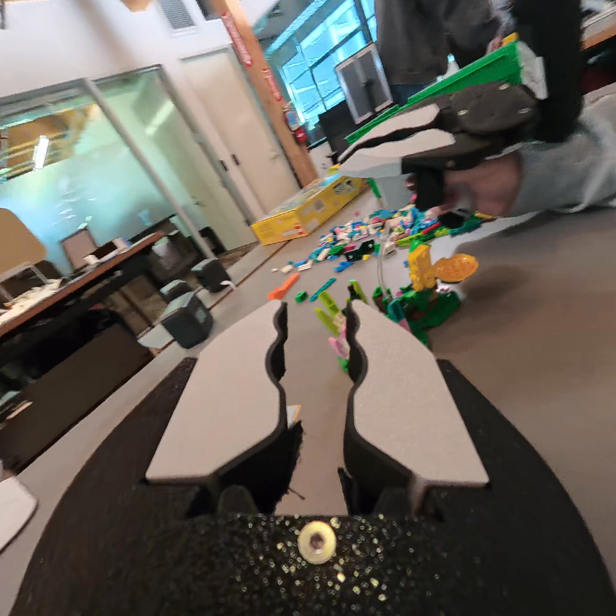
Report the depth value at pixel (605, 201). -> Pixel (605, 201) has a depth from the camera of 26.6 centimetres.
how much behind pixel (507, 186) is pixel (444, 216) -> From the camera, pixel (444, 216) is more distant than pixel (507, 186) by 5.7 centimetres.
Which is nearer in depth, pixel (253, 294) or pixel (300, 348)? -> Between pixel (253, 294) and pixel (300, 348), the one closer to the camera is pixel (300, 348).
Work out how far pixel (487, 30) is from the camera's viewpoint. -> In this image, the depth of pixel (487, 30) is roughly 121.0 centimetres.
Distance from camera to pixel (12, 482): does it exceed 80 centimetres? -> no
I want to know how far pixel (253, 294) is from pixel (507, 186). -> The actual distance between pixel (253, 294) and pixel (507, 186) is close to 38.3 centimetres.
